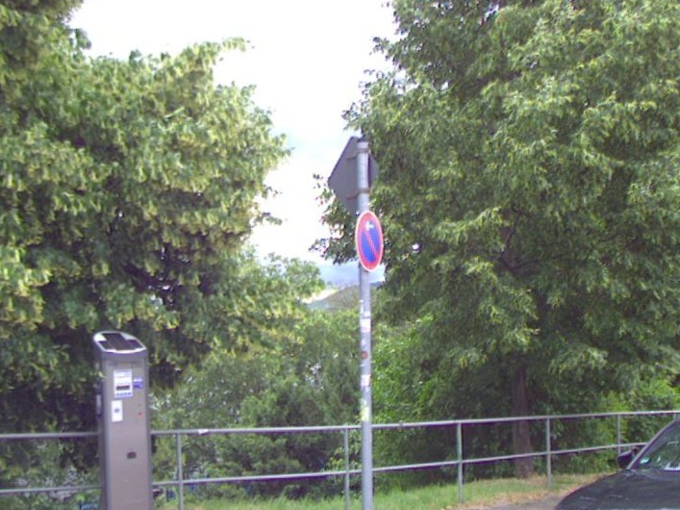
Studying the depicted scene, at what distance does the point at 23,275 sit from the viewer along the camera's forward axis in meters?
6.80

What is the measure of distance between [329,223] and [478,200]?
1.94 metres

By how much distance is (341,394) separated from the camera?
1143 inches

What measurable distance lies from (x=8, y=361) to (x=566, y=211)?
7.15 meters

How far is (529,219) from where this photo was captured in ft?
44.4

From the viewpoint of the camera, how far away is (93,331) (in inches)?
315

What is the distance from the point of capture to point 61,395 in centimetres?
859

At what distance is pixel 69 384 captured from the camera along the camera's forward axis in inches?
314

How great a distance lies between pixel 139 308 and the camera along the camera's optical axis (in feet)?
26.2

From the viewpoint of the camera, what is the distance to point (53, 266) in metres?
7.77

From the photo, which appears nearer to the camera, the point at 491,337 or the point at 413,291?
the point at 491,337

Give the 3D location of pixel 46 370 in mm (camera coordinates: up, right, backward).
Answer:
(-907, -2428, -7625)

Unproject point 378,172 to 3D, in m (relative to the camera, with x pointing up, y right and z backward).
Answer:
(1.01, 0.45, -12.88)

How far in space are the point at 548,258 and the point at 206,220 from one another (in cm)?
858

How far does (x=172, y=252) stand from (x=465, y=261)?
3869 millimetres

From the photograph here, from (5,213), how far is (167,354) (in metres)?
2.50

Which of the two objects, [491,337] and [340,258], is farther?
[340,258]

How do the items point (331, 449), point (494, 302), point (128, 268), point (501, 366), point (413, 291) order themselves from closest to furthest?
point (128, 268) < point (494, 302) < point (413, 291) < point (501, 366) < point (331, 449)

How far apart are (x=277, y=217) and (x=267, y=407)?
1957cm

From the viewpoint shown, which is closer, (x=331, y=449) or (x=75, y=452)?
(x=75, y=452)

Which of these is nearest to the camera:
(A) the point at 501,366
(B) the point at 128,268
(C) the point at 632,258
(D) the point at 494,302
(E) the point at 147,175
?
(E) the point at 147,175

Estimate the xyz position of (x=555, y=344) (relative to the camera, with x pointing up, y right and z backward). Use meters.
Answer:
(-1.15, 2.72, -12.94)

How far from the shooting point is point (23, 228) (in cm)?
746
